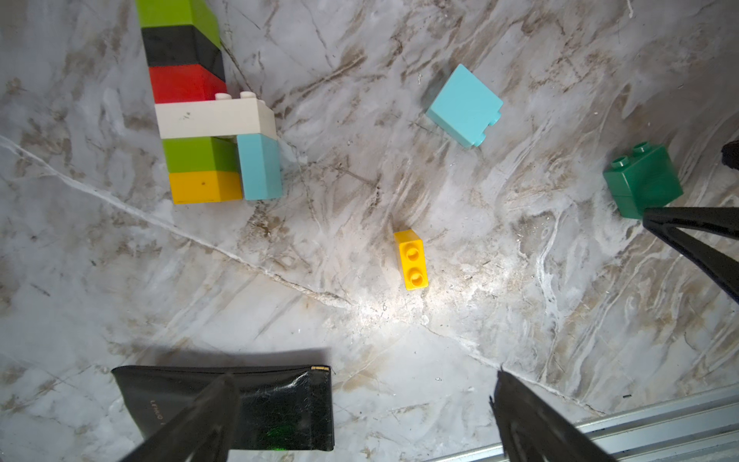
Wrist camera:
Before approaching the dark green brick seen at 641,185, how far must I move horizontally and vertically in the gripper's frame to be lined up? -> Right 19.8cm, up 3.8cm.
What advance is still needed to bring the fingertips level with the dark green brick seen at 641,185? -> Around 11.9cm.
